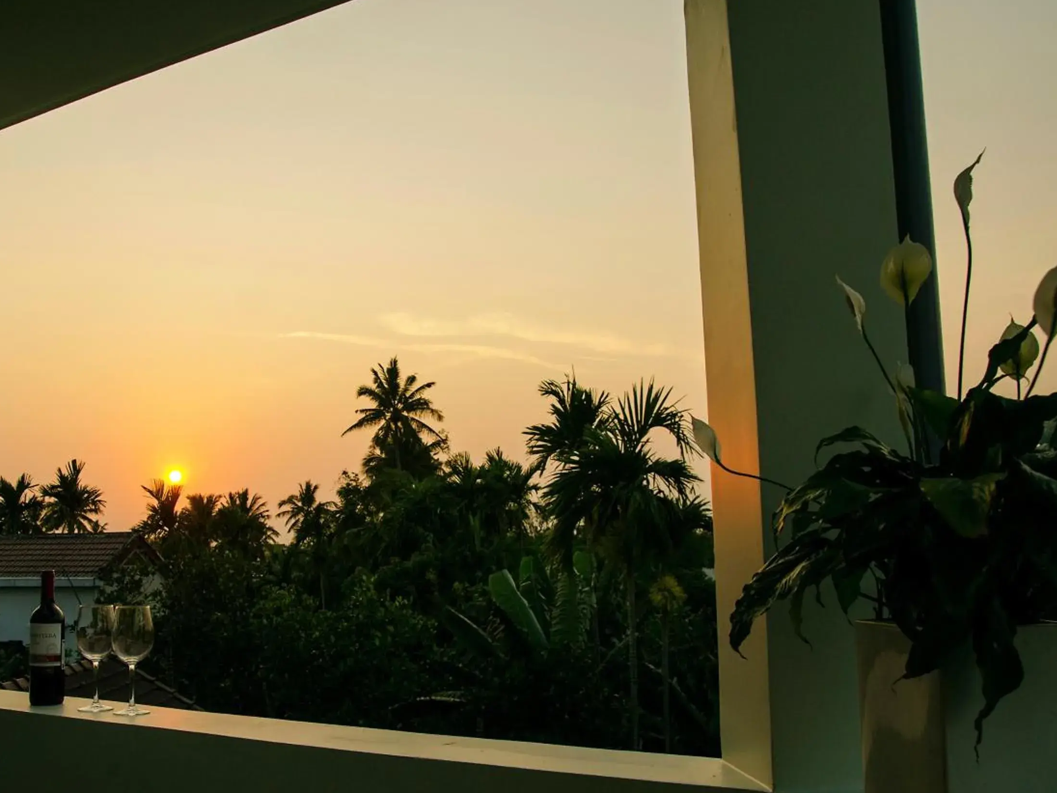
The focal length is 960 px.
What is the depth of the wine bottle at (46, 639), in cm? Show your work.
Endpoints: (47, 570), (46, 708)
True size: about 30.1 cm
Size in pixels = sqrt((47 - 46)^2 + (708 - 570)^2) = 138 px
Depth = focal length * true size / size in pixels = 960 * 30.1 / 138 = 209.4 cm
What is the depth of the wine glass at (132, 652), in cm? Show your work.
Endpoints: (132, 605), (132, 717)
True size: about 23.3 cm
Size in pixels = 717 - 605 = 112 px
Depth = focal length * true size / size in pixels = 960 * 23.3 / 112 = 199.7 cm
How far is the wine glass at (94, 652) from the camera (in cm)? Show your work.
Endpoints: (94, 604), (94, 713)
True size: about 23.1 cm
Size in pixels = 713 - 604 = 109 px
Depth = focal length * true size / size in pixels = 960 * 23.1 / 109 = 203.4 cm
